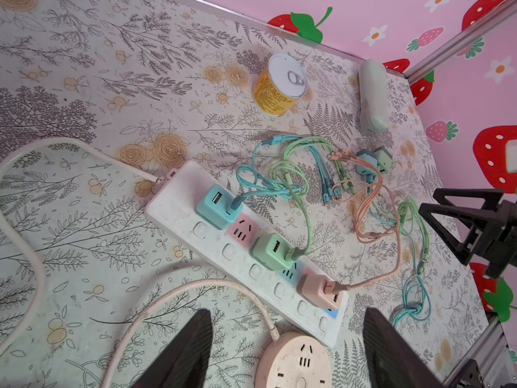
1. Is the yellow can at (x=279, y=87) more than 2.8 centimetres wide, edge to edge?
Yep
2. How far is the white power strip at (x=169, y=210) to the yellow can at (x=279, y=87)? [centimeters]
~23 centimetres
3. As seen in the photo, which lies farther from the camera: the white power strip at (x=169, y=210) or the yellow can at (x=279, y=87)?
The yellow can
